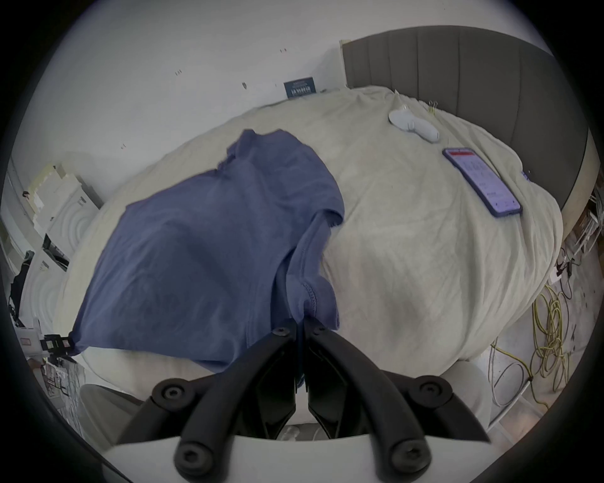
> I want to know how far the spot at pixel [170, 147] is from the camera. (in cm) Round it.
81 centimeters
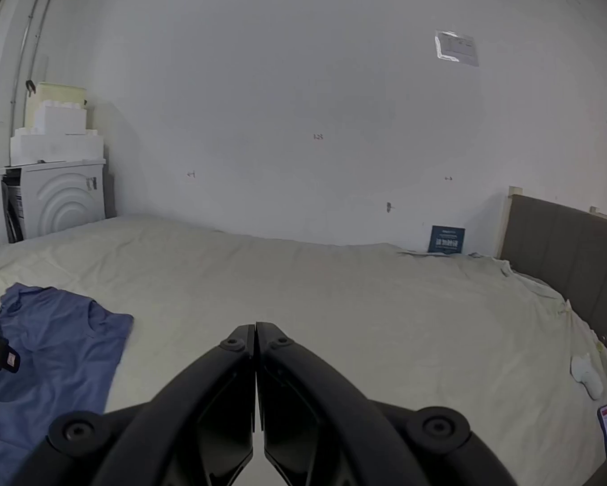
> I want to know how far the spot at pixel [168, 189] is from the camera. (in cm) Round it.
123 centimeters
